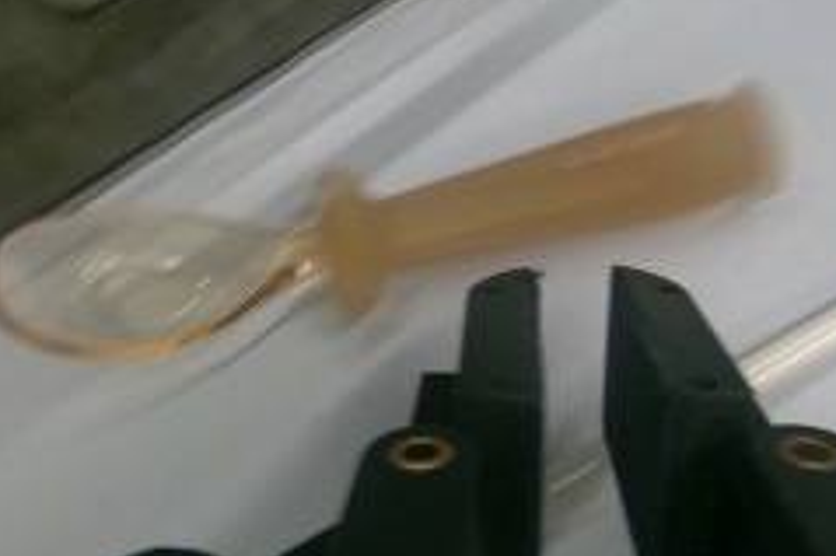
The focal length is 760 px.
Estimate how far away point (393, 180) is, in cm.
14.4
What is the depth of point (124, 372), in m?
0.126
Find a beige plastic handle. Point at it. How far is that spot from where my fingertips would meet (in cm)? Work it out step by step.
Where the fingertips would meet: pixel (572, 327), depth ≈ 11.2 cm
Beige plastic handle: pixel (680, 159), depth ≈ 12.7 cm
Forward = object depth - fingertip depth = 12.7 - 11.2 = 1.5 cm
Right of the fingertips ≈ 2.0 cm
Down from the fingertips ≈ -2.7 cm
Distance = sqrt(forward^2 + right^2 + down^2) = sqrt(1.5^2 + 2.0^2 + (-2.7)^2) = 3.7 cm
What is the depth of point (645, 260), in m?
0.135
